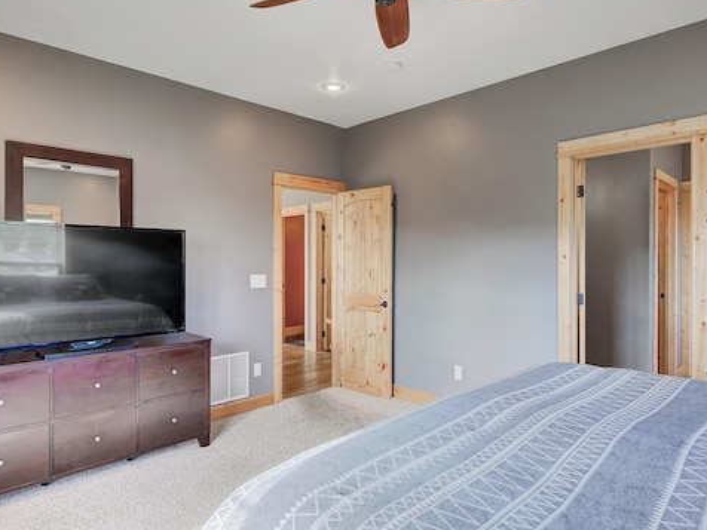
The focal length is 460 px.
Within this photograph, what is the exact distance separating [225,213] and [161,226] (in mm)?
548

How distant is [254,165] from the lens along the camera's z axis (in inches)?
164

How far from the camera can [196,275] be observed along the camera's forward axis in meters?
3.78

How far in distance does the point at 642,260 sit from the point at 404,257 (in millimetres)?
2177

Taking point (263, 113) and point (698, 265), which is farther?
point (263, 113)

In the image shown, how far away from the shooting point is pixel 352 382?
4684 millimetres

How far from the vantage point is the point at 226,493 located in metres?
2.59

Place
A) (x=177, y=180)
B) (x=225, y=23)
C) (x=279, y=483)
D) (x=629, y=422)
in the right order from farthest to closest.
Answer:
1. (x=177, y=180)
2. (x=225, y=23)
3. (x=629, y=422)
4. (x=279, y=483)

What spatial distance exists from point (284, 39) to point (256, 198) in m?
1.51

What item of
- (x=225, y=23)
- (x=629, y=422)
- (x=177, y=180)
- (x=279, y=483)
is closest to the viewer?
(x=279, y=483)

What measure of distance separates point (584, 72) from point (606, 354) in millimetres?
2709

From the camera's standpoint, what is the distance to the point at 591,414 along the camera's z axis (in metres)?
1.38

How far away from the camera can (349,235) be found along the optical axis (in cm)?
473

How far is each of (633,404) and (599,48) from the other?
8.21ft

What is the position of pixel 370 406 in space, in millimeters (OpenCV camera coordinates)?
(164, 1285, 4105)

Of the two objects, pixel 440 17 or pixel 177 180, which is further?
pixel 177 180

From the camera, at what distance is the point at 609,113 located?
298cm

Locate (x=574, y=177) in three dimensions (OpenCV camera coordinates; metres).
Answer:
(1.59, -0.63, 3.19)

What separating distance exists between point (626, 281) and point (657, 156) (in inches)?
47.1

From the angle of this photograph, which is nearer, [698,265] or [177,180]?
[698,265]

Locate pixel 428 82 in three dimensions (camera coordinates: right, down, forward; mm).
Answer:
(602, -1441, 3612)

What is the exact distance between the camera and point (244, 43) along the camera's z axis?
3070 millimetres

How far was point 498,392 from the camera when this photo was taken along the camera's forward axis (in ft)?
5.26
